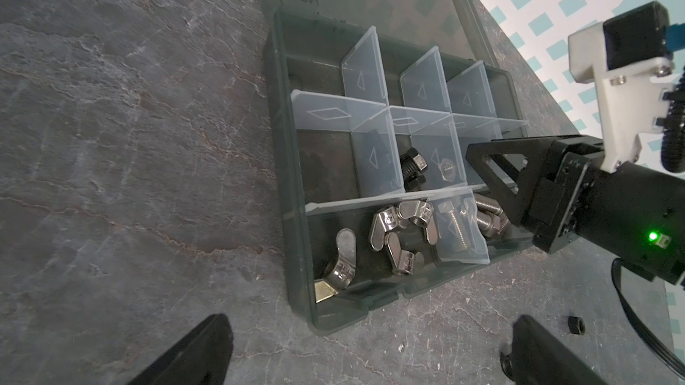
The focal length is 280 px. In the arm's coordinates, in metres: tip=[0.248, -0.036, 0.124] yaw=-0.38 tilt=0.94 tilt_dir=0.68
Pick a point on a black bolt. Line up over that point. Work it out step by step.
Black bolt: at (575, 321)
Spot straight below the gripper: (264, 303)
Offset right in the image ≈ 0.416 m
Offset up in the image ≈ -0.043 m
Image right, in the arm's axes = (cos(yaw), sin(yaw)) = (cos(-0.38), sin(-0.38)) = (0.929, -0.371)
Image up, in the arm's axes = (-sin(yaw), cos(yaw)) = (0.371, 0.929)
Move = offset right · image right + offset up · image up = 0.416 · (0.929, -0.371) + (-0.043) · (0.371, 0.929) = (0.371, -0.194) m
Goal = tip + move = (0.248, -0.036) + (0.371, -0.194) = (0.619, -0.230) m
Length of the move = √(0.371² + (-0.194)²) = 0.419 m
Lined up before the move (within 0.02 m)? 0.419 ≥ 0.02, so no
